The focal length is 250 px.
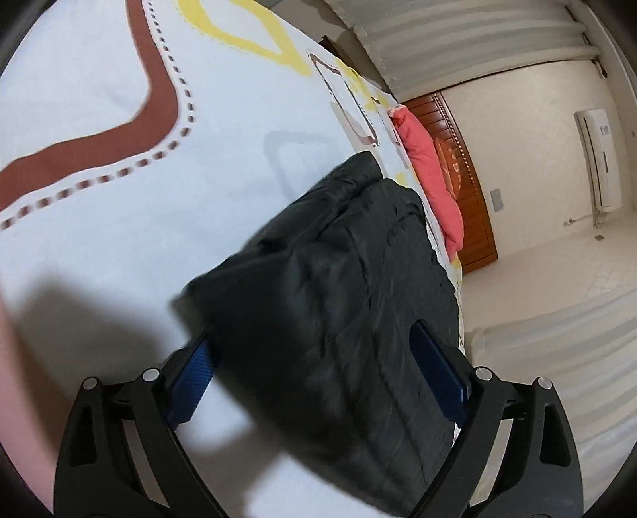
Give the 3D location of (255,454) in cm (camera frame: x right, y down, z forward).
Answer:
(-3.4, 10.5, 9.9)

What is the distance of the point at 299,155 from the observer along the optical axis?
0.214 meters

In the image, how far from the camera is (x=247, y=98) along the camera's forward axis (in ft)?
0.560

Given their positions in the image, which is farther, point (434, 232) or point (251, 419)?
point (434, 232)

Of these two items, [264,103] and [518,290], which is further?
[518,290]

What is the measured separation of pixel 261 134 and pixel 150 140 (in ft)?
0.315

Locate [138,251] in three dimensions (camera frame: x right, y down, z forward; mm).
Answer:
(-78, -3, 86)

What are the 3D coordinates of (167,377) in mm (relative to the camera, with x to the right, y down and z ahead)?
(-52, 41, 66)

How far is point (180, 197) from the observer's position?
0.360 feet

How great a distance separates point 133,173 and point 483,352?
4.457 ft

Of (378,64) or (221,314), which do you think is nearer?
(221,314)

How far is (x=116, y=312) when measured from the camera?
0.072m

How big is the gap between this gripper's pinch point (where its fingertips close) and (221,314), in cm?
5.4

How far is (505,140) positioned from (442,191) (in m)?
0.834

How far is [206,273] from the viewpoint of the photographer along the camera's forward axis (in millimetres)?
108

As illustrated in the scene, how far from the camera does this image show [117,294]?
0.074 metres

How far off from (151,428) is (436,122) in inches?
73.01

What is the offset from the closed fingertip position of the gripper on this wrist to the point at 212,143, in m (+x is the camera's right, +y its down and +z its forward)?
(-0.067, -0.108, 0.002)

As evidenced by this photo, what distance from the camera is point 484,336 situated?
1024mm

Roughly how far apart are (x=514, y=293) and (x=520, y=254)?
0.516 m

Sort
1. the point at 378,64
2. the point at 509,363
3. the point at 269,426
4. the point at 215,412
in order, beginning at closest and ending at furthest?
the point at 215,412 < the point at 269,426 < the point at 509,363 < the point at 378,64

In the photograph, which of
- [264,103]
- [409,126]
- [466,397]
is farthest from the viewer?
[409,126]

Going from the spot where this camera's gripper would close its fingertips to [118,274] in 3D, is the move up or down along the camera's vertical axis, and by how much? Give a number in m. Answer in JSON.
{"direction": "up", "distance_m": 0.028}

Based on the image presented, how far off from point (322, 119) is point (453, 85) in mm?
1679

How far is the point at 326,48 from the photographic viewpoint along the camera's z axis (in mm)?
1126

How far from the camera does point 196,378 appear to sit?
3.07 inches

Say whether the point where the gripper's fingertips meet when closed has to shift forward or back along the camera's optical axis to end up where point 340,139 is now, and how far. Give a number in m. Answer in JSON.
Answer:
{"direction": "forward", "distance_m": 0.188}
